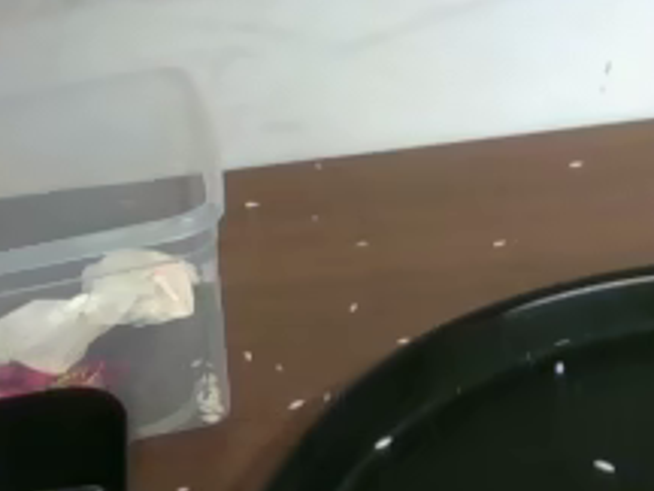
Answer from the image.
**Question:** Compute the depth of the surface at (x=507, y=359) in camera coordinates. Measure in centimetres. Digits only.
**Answer:** 39.8

**Question:** How far from the surface at (x=113, y=113) is the surface at (x=507, y=359) (centimetres)? Digits only.
**Answer:** 22.8

**Question:** Which one is more distant from the lens: the surface at (x=28, y=362) or the surface at (x=355, y=301)?
**Answer:** surface at (x=355, y=301)

**Question:** What depth does the camera see the surface at (x=431, y=128) at (centimetres)? Digits only.
**Answer:** 62.5

